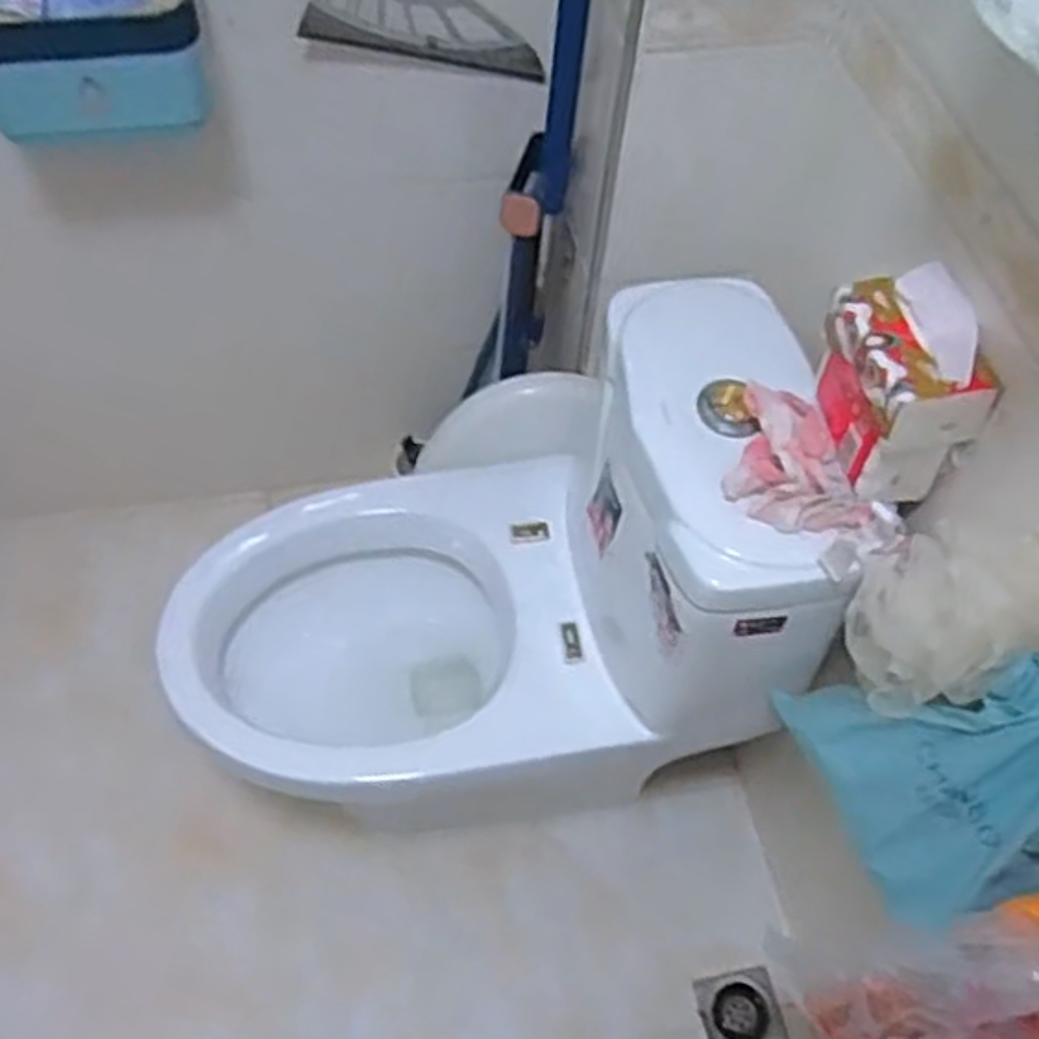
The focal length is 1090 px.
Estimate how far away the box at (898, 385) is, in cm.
95.7
